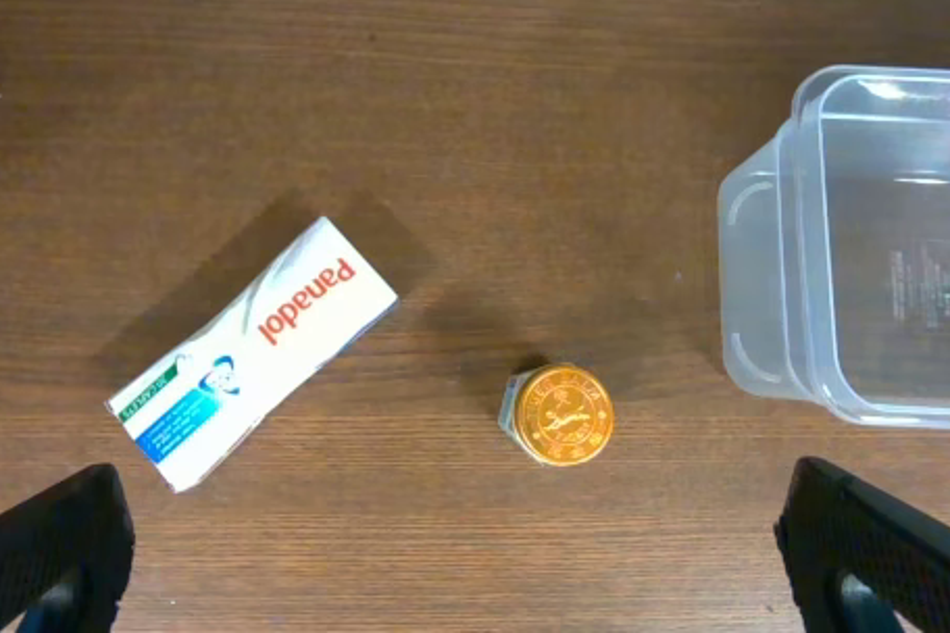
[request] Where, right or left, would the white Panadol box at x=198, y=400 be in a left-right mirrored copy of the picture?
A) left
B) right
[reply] B
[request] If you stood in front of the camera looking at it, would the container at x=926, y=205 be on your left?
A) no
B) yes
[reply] B
